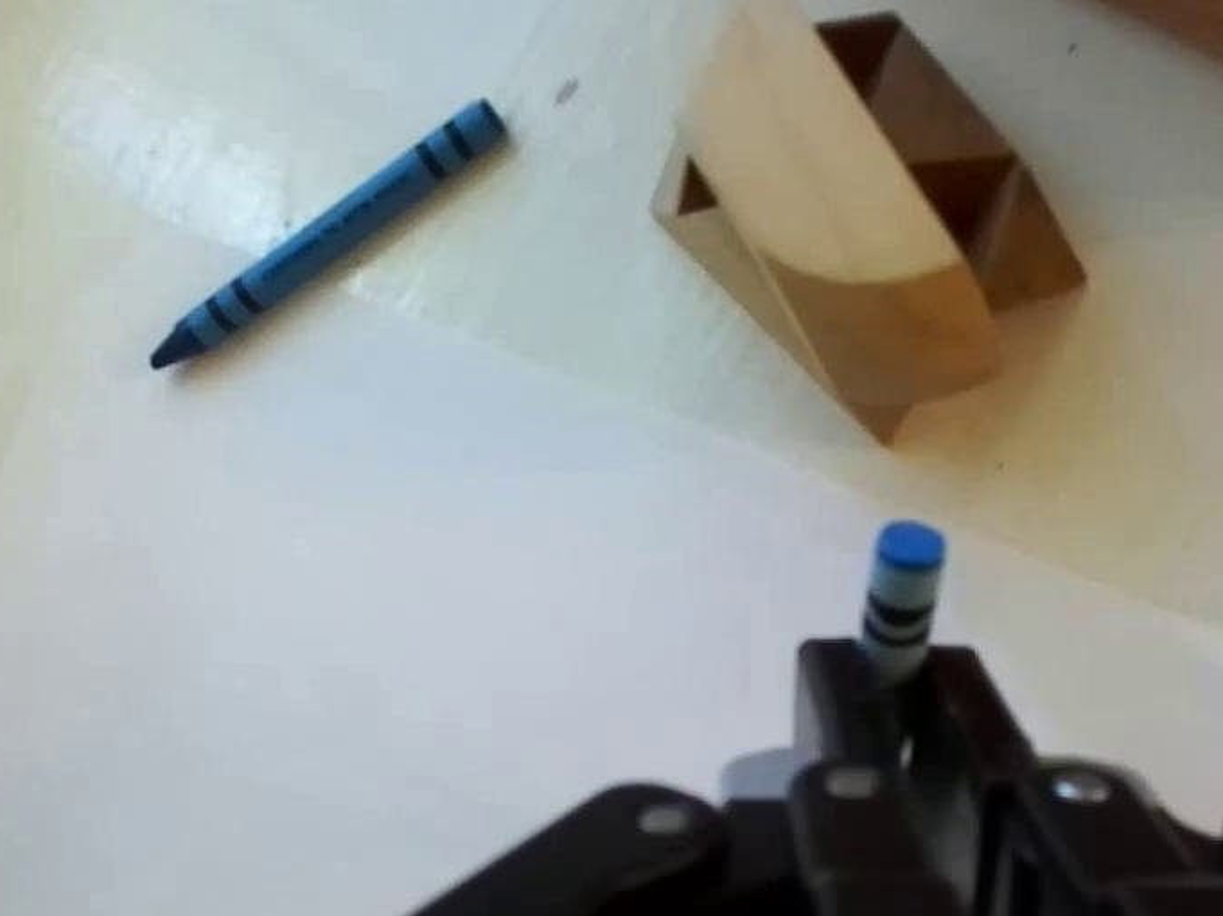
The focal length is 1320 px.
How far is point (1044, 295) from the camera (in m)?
0.211
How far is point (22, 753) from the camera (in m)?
0.268
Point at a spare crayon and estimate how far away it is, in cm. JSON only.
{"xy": [333, 237], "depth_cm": 25.5}
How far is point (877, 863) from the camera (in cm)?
11.1
